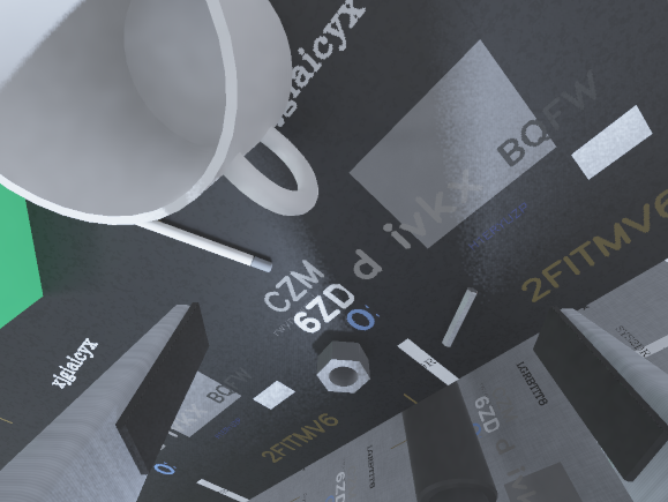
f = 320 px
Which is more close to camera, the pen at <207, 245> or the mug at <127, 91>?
The mug, by the look of it.
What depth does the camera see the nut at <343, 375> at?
Looks like 28.3 centimeters.
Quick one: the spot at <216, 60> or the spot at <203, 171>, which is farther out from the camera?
The spot at <216, 60> is further away.
